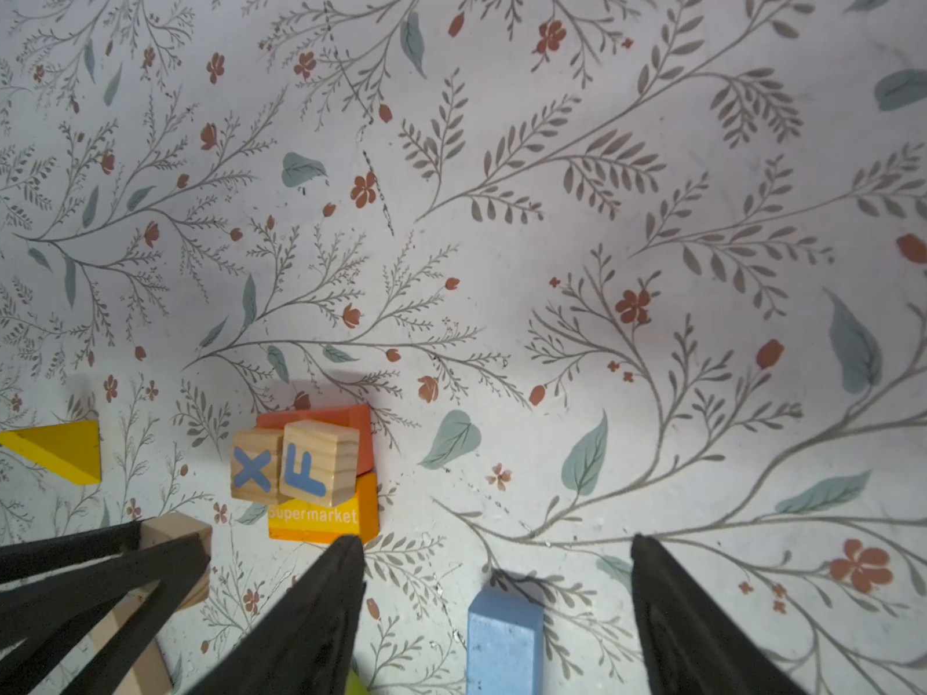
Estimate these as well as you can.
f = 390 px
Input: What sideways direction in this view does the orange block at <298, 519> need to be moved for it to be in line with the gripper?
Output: right
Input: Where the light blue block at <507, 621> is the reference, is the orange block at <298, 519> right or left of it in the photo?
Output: left
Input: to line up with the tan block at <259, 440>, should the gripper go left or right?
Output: left
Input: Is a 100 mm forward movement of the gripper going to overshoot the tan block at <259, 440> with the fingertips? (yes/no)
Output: yes
